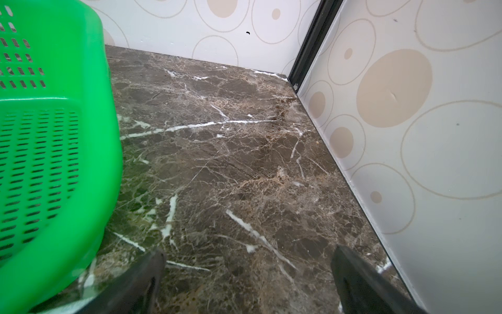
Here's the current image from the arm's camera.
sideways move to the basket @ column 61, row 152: Left: 0.186 metres.
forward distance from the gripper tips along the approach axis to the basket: 0.091 metres.
